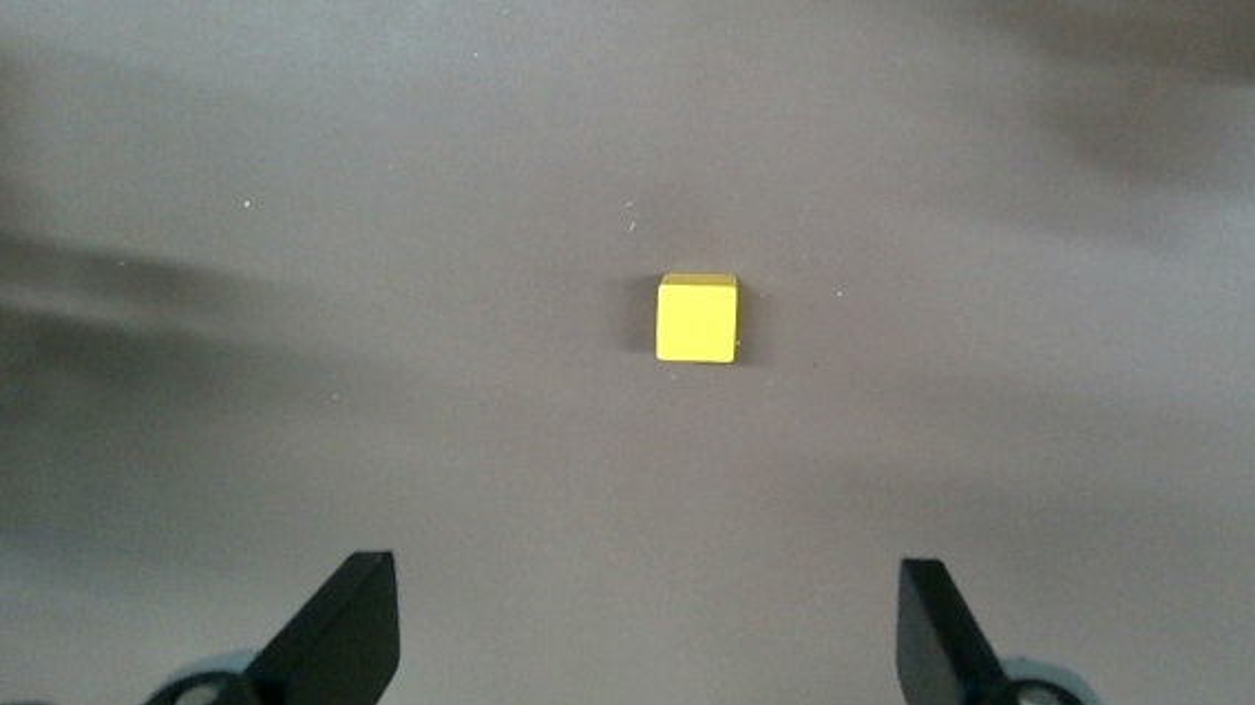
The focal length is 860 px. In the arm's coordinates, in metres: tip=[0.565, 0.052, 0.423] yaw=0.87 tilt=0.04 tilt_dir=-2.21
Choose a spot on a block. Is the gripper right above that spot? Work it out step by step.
Block: pixel (697, 317)
Where the gripper would land: (711, 293)
Error right in the picture ≈ -0.010 m
Error up in the picture ≈ -0.015 m
Picture right, in the arm's axes = (cos(yaw), sin(yaw)) = (cos(0.87), sin(0.87)) = (0.645, 0.764)
Picture up, in the arm's axes = (-sin(yaw), cos(yaw)) = (-0.764, 0.645)
Move = error right × picture right + error up × picture up = -0.010 × (0.645, 0.764) + (-0.015) × (-0.764, 0.645) = (0.005, -0.017) m
Goal = tip + move = (0.565, 0.052) + (0.005, -0.017) = (0.570, 0.035) m
Distance to move = √(0.005² + (-0.017)²) = 0.018 m
Lined up (within 0.02 m)? 0.018 < 0.02, so yes
